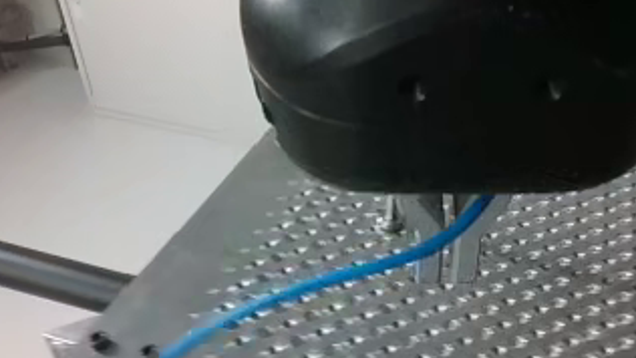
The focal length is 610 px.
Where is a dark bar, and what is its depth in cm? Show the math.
Location: (65, 280)
Opposite edges: (38, 297), (49, 254)
Span in the image = √((49 − 38)² + (297 − 254)²) = 44 px
Actual span ≈ 3.0 cm
Depth = focal length × actual span ÷ span in the image = 610 × 3.0 ÷ 44 = 41.6 cm
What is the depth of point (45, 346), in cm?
115.6
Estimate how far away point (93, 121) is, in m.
1.739
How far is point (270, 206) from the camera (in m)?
0.437
